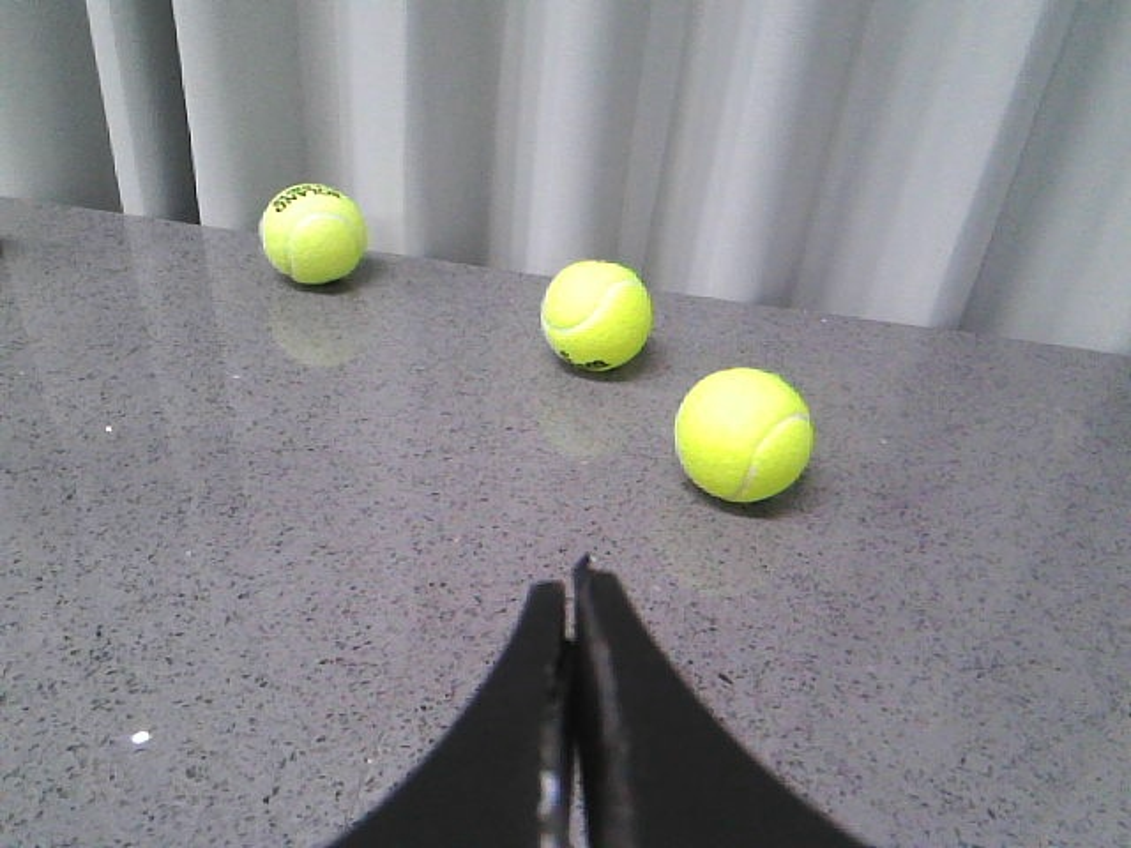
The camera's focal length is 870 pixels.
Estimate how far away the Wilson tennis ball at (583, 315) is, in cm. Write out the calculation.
Actual size ≈ 6.6 cm
Edges: (541, 315), (651, 315)
Size in pixels = 651 − 541 = 110 px
Depth = focal length × actual size / size in pixels = 870 × 6.6 / 110 = 52.2 cm
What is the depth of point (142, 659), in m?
0.33
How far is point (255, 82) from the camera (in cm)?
62.3
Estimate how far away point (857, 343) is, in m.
0.61
